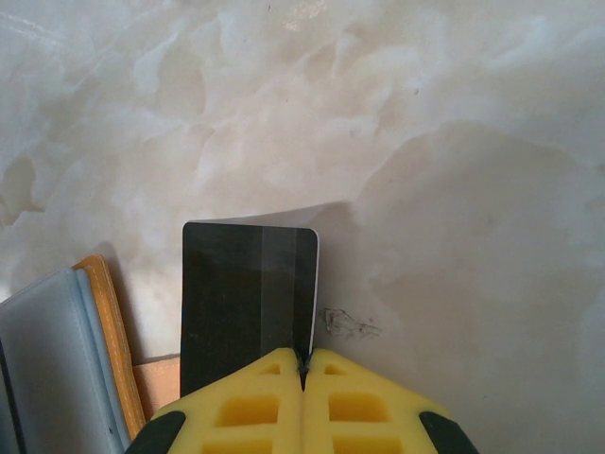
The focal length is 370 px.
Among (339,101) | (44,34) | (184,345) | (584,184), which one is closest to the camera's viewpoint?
(584,184)

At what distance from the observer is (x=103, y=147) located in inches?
5.36

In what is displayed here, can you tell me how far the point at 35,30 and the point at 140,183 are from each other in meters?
0.090

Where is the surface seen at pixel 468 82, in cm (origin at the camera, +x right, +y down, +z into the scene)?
(3.6, -3.2, 8.1)

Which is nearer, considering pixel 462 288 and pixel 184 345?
pixel 462 288

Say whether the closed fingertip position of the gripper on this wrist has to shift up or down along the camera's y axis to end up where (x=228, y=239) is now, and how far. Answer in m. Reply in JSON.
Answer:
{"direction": "up", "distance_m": 0.033}

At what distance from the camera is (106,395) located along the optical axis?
12.5cm

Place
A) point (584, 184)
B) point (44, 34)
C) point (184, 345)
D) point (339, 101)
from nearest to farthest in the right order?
point (584, 184), point (339, 101), point (184, 345), point (44, 34)

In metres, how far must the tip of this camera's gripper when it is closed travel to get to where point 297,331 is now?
0.010

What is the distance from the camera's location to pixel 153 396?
5.02 inches

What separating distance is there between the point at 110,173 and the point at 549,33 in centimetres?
13.6

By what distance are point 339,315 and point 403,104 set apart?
2.14 inches

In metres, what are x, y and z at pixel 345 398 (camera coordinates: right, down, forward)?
(0.008, 0.032, 0.071)

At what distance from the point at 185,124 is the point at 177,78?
1.5 cm

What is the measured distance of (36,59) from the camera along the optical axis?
0.153 meters

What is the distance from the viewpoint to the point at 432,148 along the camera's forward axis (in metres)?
0.085

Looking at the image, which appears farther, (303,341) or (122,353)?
(122,353)

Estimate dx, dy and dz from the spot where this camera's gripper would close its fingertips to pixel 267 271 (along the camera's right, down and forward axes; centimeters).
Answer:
(-1.0, -2.4, 0.9)

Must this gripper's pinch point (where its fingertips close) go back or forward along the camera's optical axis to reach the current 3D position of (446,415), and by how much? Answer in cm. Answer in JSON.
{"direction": "back", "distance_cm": 3.1}

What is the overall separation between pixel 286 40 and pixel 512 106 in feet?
0.195

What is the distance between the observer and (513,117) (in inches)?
3.03

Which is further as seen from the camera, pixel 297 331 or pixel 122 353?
pixel 122 353

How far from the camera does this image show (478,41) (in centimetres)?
7.9

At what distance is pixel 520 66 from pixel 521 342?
58 mm

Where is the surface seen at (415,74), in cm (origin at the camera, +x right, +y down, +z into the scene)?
(2.6, -3.6, 8.6)

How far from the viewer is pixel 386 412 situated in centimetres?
6.6

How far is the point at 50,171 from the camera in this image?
0.500 feet
